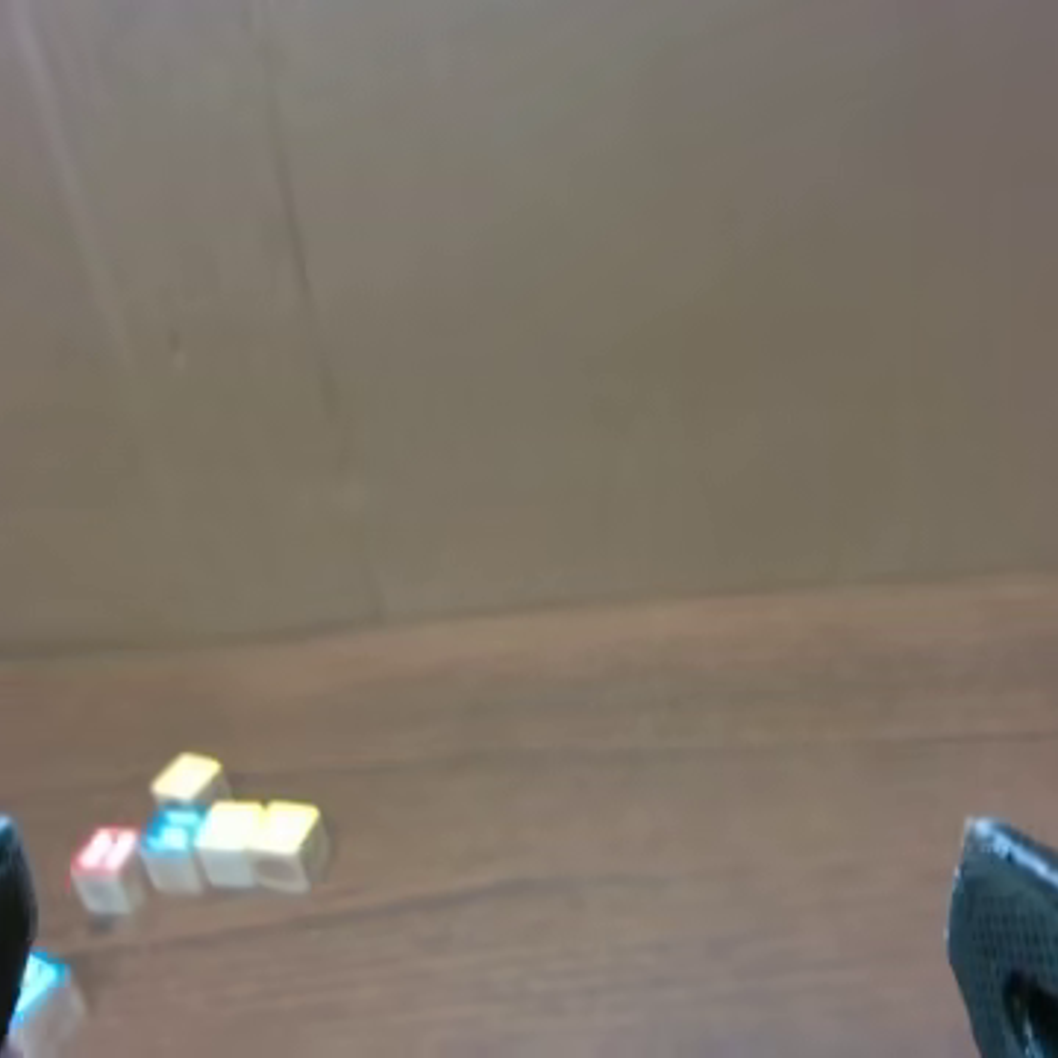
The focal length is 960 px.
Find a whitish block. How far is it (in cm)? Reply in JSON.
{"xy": [236, 818], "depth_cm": 51.1}
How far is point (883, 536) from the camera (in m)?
0.657
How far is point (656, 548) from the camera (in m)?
0.673
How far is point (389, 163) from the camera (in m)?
0.567
